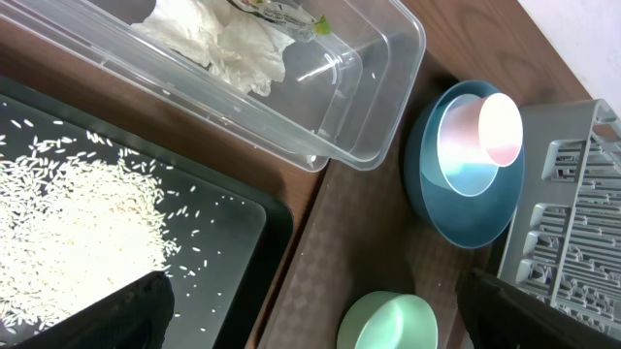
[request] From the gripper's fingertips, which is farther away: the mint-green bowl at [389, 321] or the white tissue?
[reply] The mint-green bowl
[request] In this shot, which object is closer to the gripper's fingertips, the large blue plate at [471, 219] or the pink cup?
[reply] The pink cup
